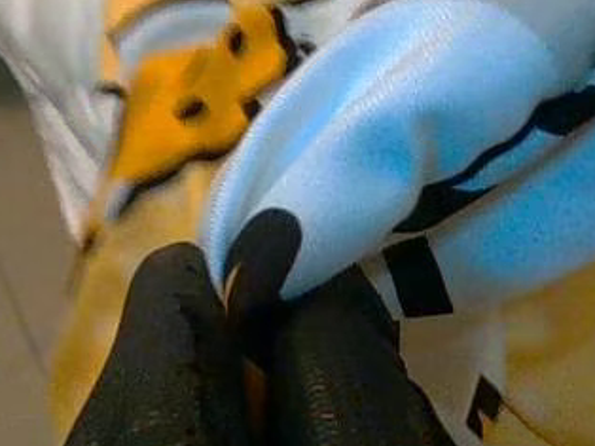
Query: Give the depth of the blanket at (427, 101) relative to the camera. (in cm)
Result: The distance between the lens and the blanket at (427, 101) is 8.6 cm.
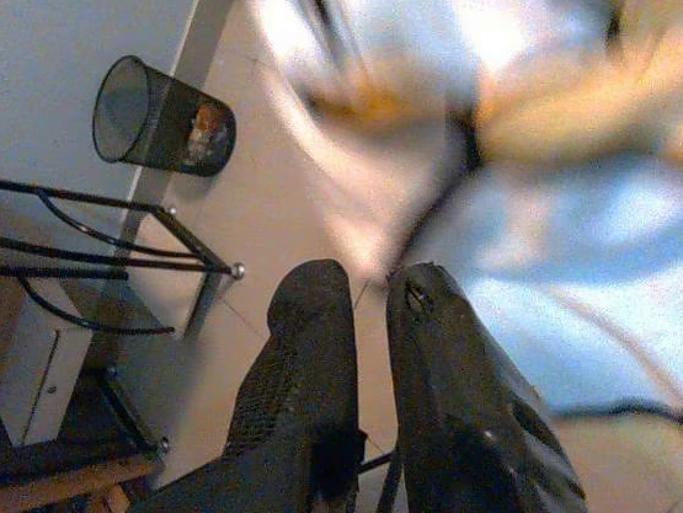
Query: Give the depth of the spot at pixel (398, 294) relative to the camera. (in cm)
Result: The distance between the lens and the spot at pixel (398, 294) is 8.3 cm.
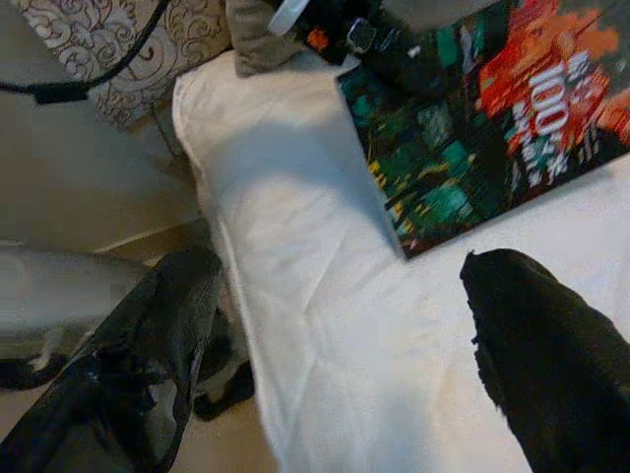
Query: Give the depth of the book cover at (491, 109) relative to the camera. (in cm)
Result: The distance between the lens and the book cover at (491, 109) is 25.9 cm.
